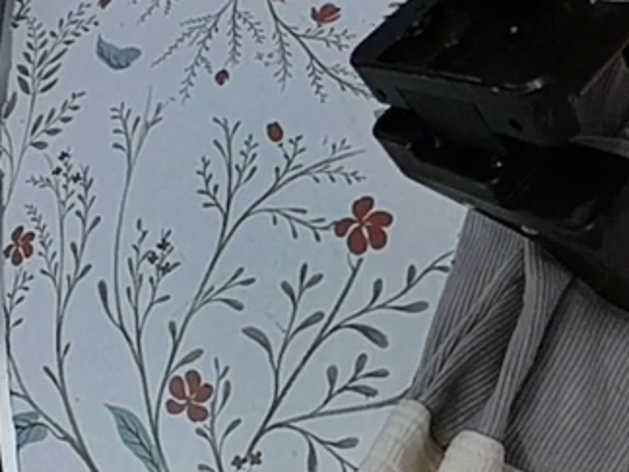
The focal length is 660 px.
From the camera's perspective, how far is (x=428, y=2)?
14.6cm

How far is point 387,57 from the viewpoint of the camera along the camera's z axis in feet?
0.459

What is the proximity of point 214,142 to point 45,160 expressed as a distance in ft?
0.237

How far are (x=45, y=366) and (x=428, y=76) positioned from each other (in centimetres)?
16.1

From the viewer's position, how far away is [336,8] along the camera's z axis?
26.0 cm

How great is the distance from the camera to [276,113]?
24.0 centimetres

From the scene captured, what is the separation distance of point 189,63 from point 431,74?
0.158 m

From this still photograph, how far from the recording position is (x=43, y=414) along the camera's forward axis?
0.203 m

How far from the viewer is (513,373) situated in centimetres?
15.4

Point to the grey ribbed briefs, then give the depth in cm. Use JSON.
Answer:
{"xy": [608, 385], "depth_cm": 15.7}

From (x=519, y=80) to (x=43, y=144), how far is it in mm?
207

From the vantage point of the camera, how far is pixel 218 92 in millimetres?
249

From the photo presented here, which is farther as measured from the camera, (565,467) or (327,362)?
(327,362)

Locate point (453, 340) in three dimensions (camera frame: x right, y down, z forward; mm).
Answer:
(38, 29, 178)

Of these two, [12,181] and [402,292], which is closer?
[402,292]

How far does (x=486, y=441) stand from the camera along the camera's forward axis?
0.143 metres

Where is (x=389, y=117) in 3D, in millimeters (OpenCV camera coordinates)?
(18, -29, 160)

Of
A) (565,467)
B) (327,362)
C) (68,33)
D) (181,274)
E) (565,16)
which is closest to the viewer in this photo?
(565,16)
